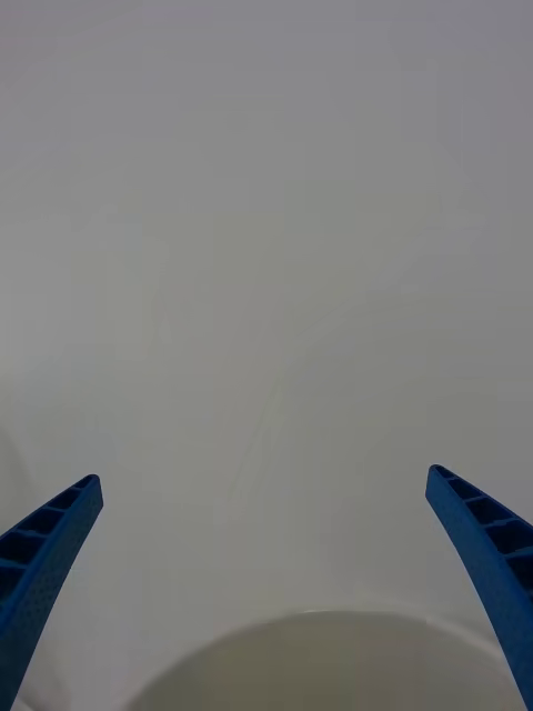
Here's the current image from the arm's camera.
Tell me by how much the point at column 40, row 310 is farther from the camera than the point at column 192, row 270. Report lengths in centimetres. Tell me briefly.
12.8 centimetres, approximately.

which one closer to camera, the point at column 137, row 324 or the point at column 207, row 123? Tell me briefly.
The point at column 207, row 123, it seems.

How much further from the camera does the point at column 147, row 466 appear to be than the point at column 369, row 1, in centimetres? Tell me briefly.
16.2 centimetres, approximately.

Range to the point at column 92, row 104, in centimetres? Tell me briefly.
I'd estimate 38.5 centimetres.

